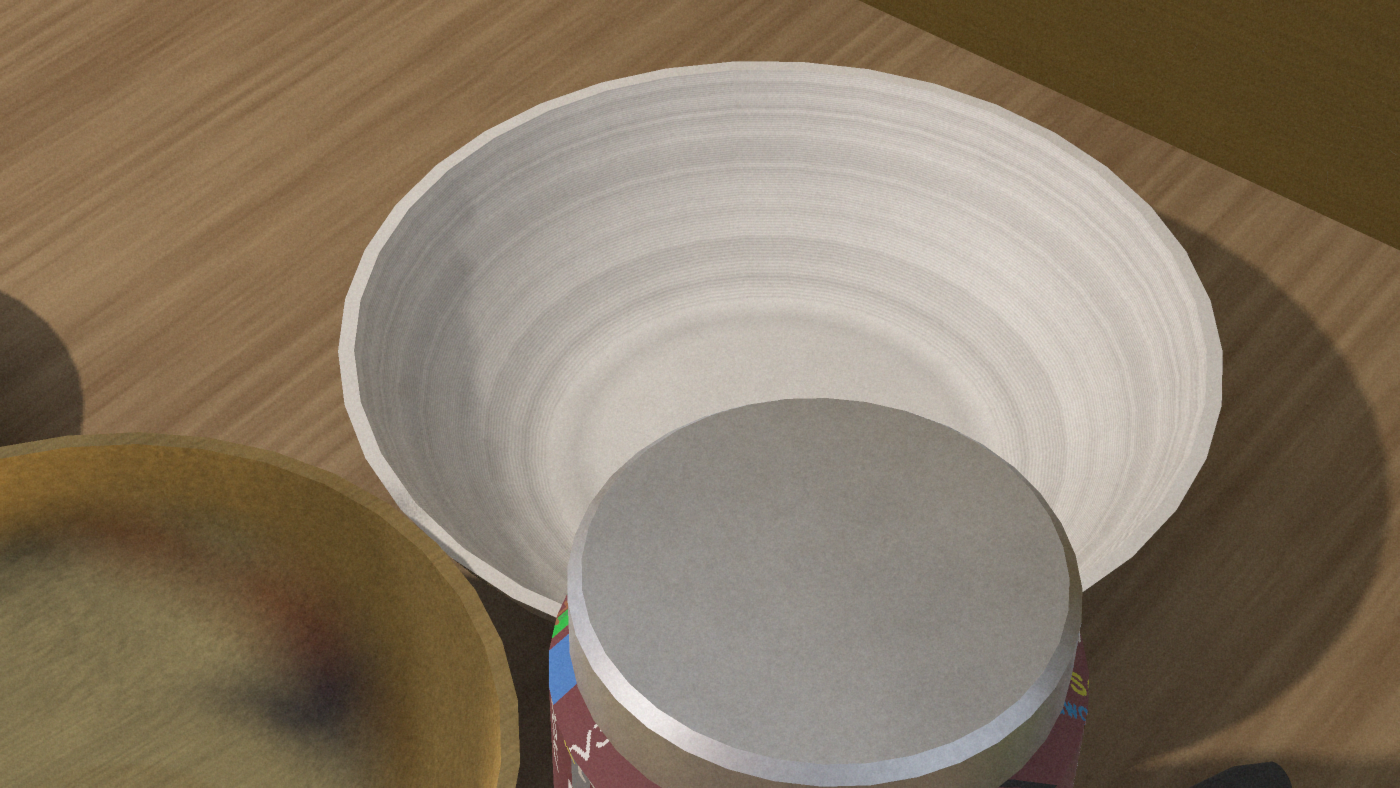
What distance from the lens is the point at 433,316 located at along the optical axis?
499 millimetres

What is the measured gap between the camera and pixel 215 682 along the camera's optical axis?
44.9 cm

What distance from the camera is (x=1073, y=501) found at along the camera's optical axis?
0.477 m

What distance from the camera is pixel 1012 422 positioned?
0.504 metres

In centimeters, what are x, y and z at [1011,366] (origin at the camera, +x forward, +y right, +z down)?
(51.2, 6.4, -0.6)

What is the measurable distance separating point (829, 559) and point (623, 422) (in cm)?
16.8

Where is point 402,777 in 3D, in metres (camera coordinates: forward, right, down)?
(0.427, -0.051, 0.066)

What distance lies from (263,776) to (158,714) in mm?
25

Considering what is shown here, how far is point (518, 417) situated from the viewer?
0.501 meters

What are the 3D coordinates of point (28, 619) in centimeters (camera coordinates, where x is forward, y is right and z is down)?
(44.9, -12.2, 4.1)

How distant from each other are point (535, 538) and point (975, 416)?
97mm

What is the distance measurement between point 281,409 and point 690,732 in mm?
214

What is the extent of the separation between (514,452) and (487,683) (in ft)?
0.300

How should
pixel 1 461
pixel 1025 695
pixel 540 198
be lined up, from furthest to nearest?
pixel 540 198 → pixel 1 461 → pixel 1025 695

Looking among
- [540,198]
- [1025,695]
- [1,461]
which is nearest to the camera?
[1025,695]

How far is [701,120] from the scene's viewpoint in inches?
21.06

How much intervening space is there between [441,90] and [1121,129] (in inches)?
6.34

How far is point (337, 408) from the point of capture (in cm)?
51.3

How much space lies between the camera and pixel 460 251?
1.669 feet

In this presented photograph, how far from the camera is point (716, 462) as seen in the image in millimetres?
355

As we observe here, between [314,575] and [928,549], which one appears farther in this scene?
[314,575]

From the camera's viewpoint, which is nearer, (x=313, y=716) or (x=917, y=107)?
(x=313, y=716)
